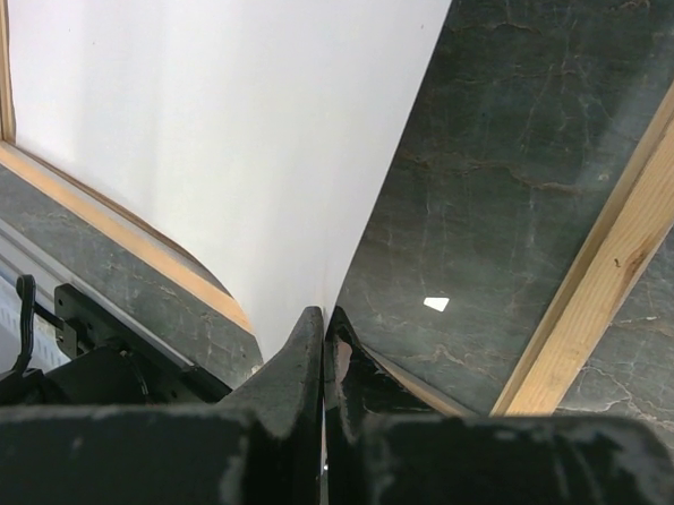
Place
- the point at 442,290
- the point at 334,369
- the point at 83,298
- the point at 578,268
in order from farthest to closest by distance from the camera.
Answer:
the point at 83,298 > the point at 442,290 > the point at 578,268 > the point at 334,369

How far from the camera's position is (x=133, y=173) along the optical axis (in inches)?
12.42

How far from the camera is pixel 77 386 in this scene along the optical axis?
1.076 ft

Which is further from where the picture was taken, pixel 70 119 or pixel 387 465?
pixel 70 119

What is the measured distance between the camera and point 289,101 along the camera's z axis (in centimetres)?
23.6

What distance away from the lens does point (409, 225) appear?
0.740ft

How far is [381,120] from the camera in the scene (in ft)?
0.698

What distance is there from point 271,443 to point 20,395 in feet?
1.047

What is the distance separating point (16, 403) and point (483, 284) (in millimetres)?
273

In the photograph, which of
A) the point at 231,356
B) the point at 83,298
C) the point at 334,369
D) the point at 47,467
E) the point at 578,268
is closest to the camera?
the point at 47,467

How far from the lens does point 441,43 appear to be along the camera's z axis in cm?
19.6

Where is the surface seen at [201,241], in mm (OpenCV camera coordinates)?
(-82, -6, 295)

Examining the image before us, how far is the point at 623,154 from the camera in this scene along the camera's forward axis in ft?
0.570

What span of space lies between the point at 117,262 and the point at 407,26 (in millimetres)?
271

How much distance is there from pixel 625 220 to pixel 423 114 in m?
0.088

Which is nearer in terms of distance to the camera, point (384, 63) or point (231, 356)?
point (384, 63)

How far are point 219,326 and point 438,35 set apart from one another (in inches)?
8.51

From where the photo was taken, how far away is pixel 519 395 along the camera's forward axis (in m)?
0.200

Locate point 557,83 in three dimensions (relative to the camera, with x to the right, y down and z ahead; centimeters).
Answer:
(8.0, -6.1, 17.9)

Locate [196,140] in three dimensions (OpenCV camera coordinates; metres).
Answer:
(-0.080, -0.063, 0.277)

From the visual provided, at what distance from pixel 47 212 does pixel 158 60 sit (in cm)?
19.4

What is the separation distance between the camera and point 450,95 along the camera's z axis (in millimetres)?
200

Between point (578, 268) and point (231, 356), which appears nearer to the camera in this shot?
point (578, 268)
